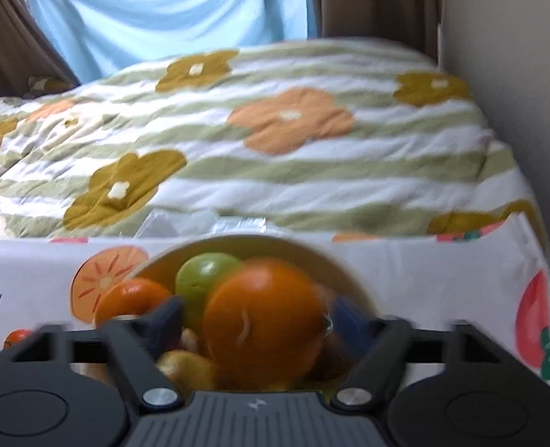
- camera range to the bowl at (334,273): 21.0 cm
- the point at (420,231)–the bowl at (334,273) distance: 32.3 cm
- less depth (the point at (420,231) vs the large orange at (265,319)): The large orange at (265,319)
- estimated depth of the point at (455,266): 23.3 cm
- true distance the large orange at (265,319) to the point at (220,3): 146.3 cm
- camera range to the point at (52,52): 119.9 cm
